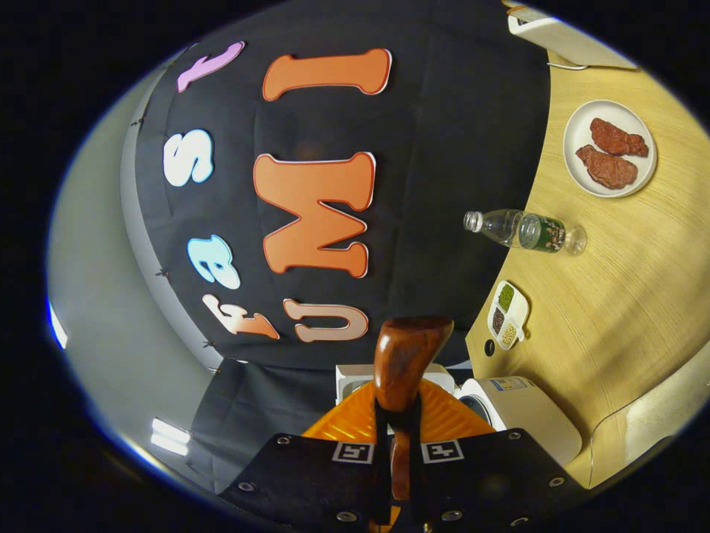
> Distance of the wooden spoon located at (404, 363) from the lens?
about 8.9 centimeters
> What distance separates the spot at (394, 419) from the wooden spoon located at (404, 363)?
about 4.2 centimeters
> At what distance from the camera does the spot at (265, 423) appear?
about 82.3 centimeters
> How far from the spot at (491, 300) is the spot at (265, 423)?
about 114.0 centimeters
